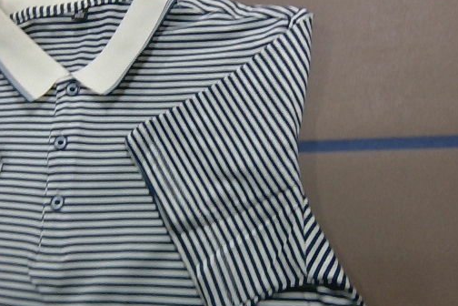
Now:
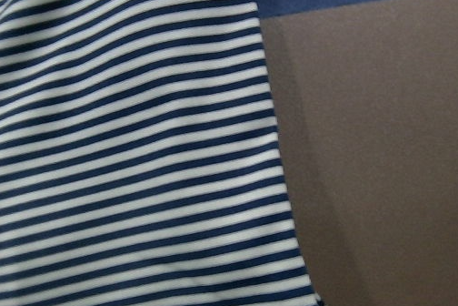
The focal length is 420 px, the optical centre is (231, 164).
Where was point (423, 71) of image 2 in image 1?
[420, 182]
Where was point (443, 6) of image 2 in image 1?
[430, 151]
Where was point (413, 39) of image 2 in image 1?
[414, 165]
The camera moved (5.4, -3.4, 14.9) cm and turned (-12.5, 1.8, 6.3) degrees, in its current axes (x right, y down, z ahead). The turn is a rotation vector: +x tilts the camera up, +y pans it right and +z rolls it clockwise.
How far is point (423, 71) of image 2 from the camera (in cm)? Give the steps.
Same point in image 1: (420, 182)
Lens distortion: small
Corrected for the turn = (420, 182) rotated by (12.5, -1.8, -6.3) degrees = (404, 70)
Shift in x = 404 − 423 = -19 px
Pixels from centre = 404 − 231 = 173 px
Depth = (focal length × move right − pixels from centre × move ahead) / shift = (420 × 5.4 − 173 × 14.9) / (-19) = (2268 − 2577.7) / (-19) = -309.7 / (-19) = 16.3 cm
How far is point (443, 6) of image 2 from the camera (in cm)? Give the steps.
Same point in image 1: (430, 151)
Lens distortion: small
Corrected for the turn = (430, 151) rotated by (12.5, -1.8, -6.3) degrees = (413, 36)
Shift in x = 413 − 443 = -30 px
Pixels from centre = 413 − 231 = 182 px
Depth = (focal length × move right − pixels from centre × move ahead) / shift = (420 × 5.4 − 182 × 14.9) / (-30) = (2268 − 2711.8) / (-30) = -443.8 / (-30) = 14.8 cm
